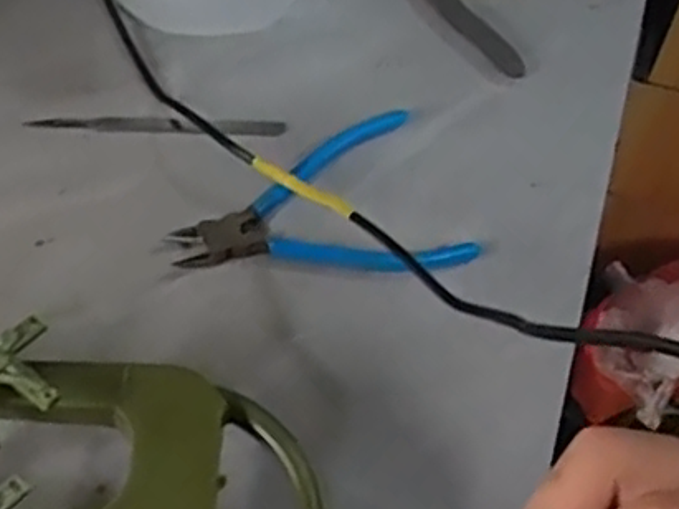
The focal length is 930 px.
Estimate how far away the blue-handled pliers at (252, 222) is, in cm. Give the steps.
Opposite edges: (169, 242), (409, 111)
Physical size parallel to the image plane: about 14.1 cm
Apparent size = sqrt((409 - 169)^2 + (242 - 111)^2) = 273 px
Distance = focal length * physical size / apparent size = 930 * 14.1 / 273 = 48.0 cm
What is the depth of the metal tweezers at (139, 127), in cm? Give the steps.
Opposite edges: (24, 122), (286, 130)
Physical size parallel to the image plane: about 14.7 cm
Apparent size = sqrt((286 - 24)^2 + (130 - 122)^2) = 262 px
Distance = focal length * physical size / apparent size = 930 * 14.7 / 262 = 52.2 cm
